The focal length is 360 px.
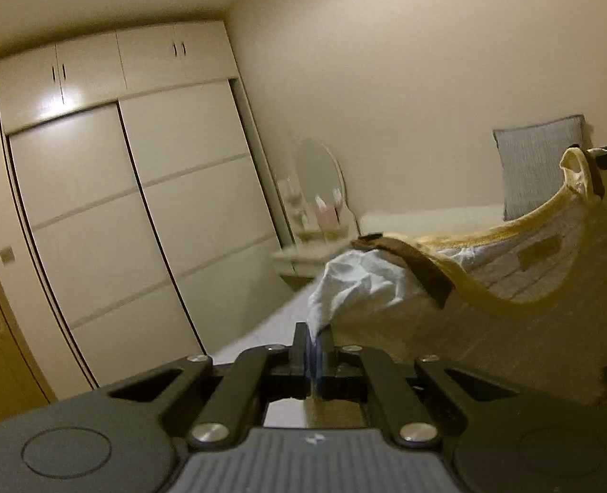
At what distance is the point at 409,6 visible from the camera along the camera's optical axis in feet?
4.255

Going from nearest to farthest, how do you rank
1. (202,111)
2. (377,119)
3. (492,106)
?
(492,106)
(377,119)
(202,111)

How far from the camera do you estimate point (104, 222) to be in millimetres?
1720

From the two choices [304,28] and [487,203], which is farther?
[304,28]

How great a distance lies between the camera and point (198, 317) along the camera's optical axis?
6.721 ft

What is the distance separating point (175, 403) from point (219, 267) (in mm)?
2126

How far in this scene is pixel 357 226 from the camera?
1.937 m

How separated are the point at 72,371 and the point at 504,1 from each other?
2.649 metres

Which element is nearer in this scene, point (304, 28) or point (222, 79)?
point (304, 28)

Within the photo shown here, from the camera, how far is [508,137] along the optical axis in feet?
3.979

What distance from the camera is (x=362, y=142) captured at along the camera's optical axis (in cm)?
172.9

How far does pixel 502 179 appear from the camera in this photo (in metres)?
1.310

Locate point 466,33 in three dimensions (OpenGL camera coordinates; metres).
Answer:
(0.665, 0.887, -1.184)

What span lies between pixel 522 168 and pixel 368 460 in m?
1.405

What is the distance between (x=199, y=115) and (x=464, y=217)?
162.8 centimetres

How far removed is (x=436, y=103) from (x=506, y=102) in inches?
12.53

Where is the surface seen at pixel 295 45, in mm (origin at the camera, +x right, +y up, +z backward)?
(-54, 1119, -1785)

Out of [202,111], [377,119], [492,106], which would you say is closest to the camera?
[492,106]

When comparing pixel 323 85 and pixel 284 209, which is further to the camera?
pixel 284 209

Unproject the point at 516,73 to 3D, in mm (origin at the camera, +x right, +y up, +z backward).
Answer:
(830, 687, -1116)

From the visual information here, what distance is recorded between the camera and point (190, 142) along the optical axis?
2.031 metres

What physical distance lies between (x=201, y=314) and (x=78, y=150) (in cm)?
118.5

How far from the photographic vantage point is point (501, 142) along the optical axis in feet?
4.045
